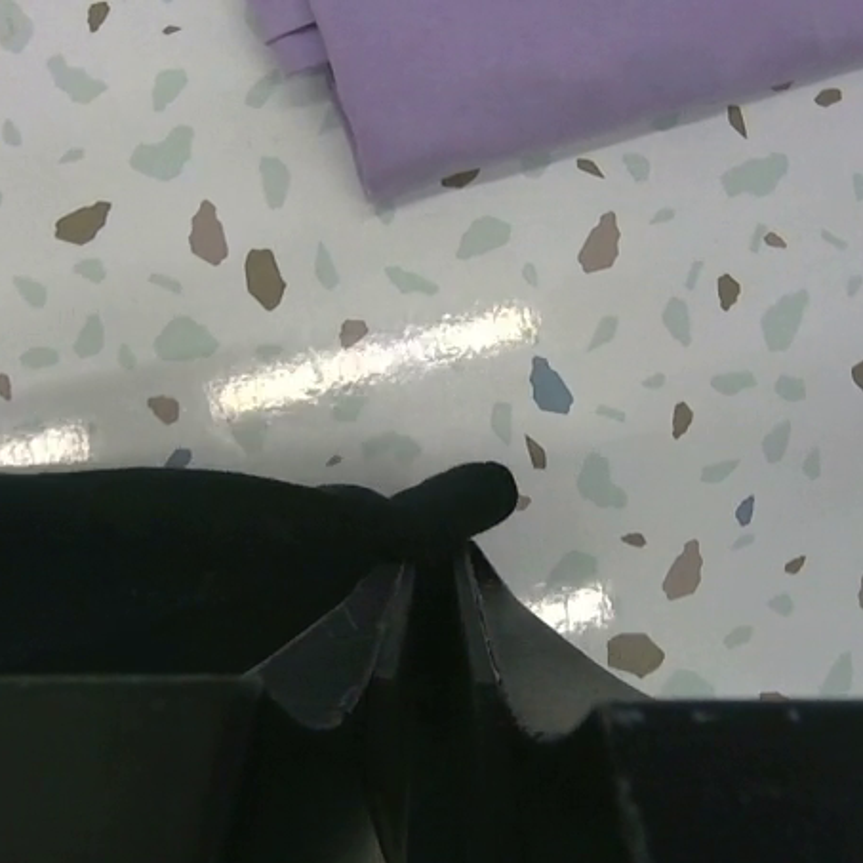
What's the forward offset of the cloth @ (452, 86) from the fingertips along the tool axis (inches)? Just the number. 6
